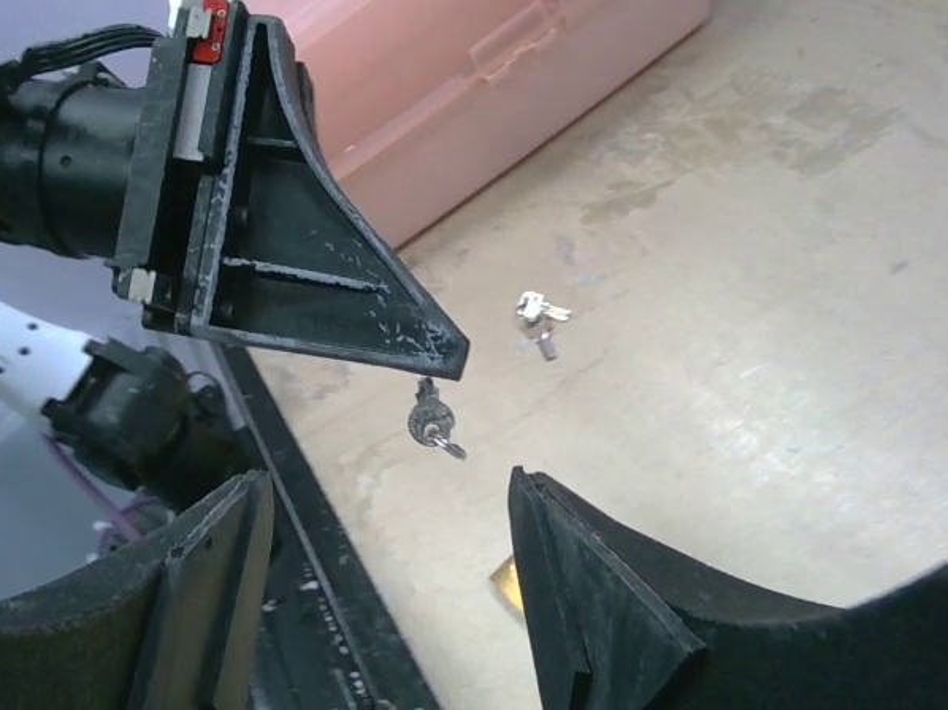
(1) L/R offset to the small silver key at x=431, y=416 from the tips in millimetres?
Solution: 12 mm right
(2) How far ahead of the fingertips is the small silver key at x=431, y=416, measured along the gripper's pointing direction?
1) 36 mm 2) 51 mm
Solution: 2
